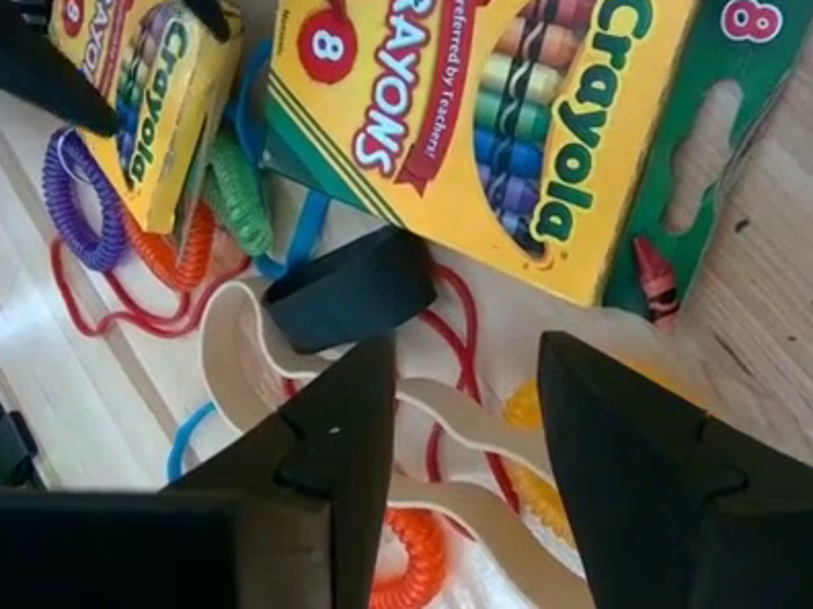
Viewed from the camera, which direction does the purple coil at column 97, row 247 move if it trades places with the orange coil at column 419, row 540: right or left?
Right
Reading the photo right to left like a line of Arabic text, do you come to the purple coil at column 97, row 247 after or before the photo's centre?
After
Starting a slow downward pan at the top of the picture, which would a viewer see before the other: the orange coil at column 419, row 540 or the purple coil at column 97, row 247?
The purple coil
